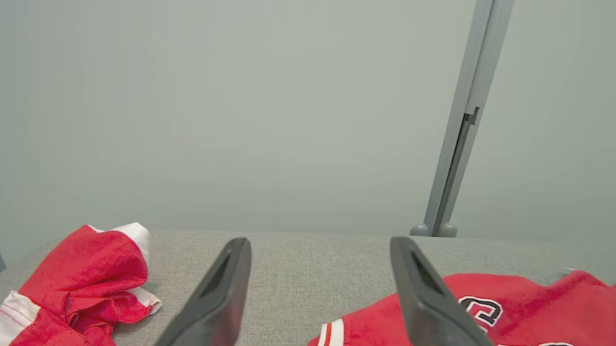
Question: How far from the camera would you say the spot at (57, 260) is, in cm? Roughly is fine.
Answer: 31 cm.

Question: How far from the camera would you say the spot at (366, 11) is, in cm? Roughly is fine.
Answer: 63 cm.

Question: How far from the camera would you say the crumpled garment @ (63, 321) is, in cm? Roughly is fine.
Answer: 25 cm.

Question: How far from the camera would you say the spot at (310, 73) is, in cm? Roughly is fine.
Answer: 66 cm.

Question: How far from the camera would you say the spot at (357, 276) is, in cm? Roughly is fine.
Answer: 38 cm.

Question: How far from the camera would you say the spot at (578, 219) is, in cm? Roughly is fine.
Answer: 77 cm.

